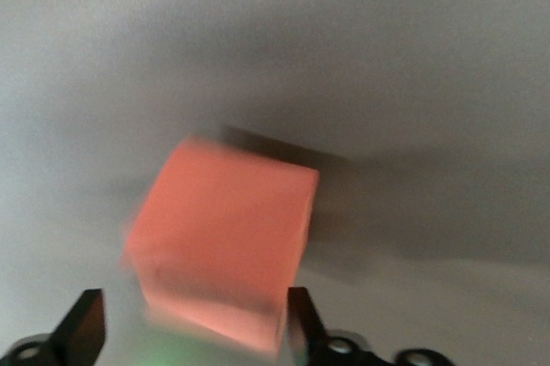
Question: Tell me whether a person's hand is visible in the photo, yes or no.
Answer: No, no hand is visible.

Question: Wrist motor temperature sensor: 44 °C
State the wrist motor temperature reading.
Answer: 44 °C

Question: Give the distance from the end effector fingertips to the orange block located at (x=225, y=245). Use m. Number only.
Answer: 0.037

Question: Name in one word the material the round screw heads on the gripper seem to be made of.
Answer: Metal

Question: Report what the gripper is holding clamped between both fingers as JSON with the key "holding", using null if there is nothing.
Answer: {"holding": null}

